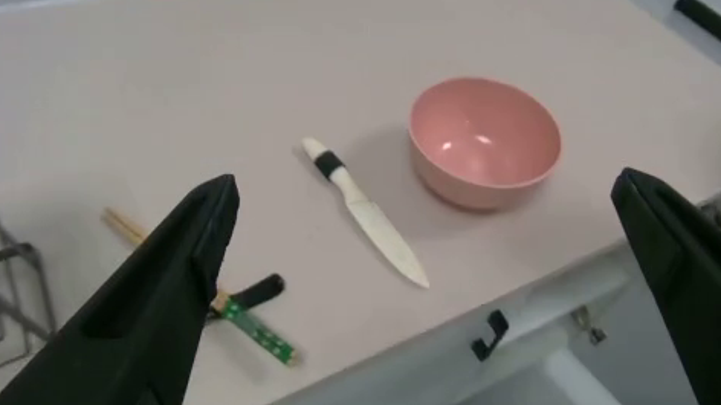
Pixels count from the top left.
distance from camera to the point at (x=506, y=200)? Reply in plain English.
Depth: 17.8 inches.

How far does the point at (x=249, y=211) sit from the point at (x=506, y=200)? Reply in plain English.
roughly 9.6 inches

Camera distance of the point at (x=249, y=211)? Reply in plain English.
Looks like 19.2 inches.

